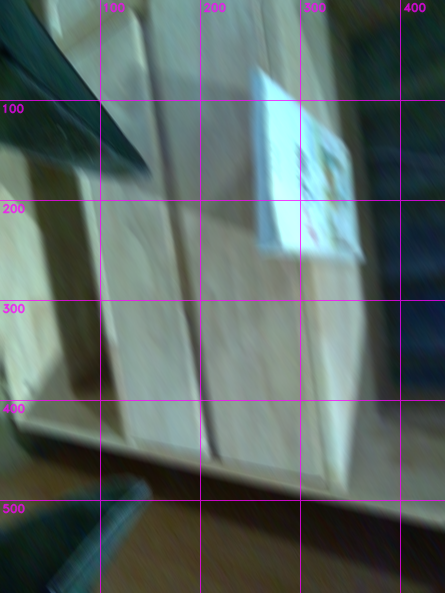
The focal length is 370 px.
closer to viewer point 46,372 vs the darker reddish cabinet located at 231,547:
the darker reddish cabinet located at 231,547
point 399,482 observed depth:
36.3 cm
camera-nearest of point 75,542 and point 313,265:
point 75,542
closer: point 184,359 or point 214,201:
point 214,201
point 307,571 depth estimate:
40.9 cm
